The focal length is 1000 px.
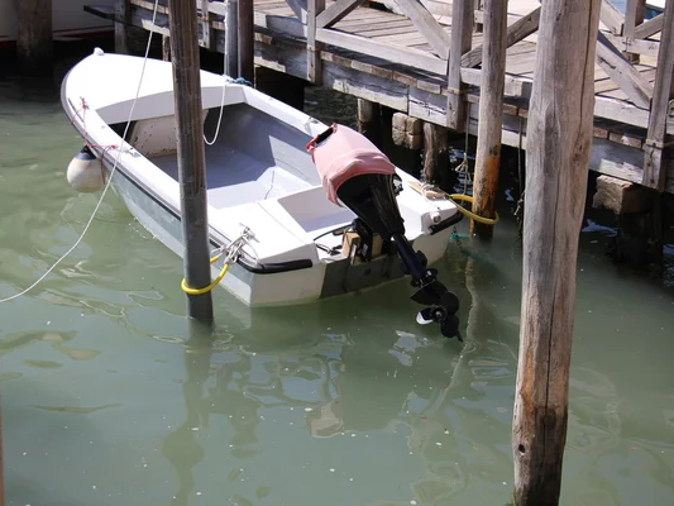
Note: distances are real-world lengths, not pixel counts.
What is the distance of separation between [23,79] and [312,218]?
5885 millimetres

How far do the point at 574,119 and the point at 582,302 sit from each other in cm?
288

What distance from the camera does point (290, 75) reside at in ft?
30.7

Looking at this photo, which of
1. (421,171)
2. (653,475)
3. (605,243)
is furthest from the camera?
(421,171)

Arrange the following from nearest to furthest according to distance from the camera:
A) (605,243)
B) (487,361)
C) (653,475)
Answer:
(653,475) → (487,361) → (605,243)

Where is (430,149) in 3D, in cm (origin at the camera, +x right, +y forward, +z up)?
(73, 781, 80)

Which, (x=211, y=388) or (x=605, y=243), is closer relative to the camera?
(x=211, y=388)

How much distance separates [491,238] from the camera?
7208 mm

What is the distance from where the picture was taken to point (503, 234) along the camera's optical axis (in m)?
7.40

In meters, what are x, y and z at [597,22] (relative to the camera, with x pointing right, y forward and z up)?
(0.94, 3.62, 0.83)

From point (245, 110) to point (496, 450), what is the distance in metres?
4.22

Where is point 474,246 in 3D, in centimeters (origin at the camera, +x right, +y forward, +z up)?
(99, 716, 5)

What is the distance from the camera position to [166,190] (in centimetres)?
665

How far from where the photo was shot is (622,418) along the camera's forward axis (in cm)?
518

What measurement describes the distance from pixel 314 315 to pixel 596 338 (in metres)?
1.70

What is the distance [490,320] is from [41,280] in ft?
9.52

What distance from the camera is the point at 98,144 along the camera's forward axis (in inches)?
279

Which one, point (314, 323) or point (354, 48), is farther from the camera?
point (354, 48)

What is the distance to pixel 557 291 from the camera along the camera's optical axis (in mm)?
3847

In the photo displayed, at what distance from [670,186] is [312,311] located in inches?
92.0

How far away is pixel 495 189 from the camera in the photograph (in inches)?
272

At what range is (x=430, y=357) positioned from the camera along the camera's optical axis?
5.73m

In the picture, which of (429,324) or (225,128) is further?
(225,128)
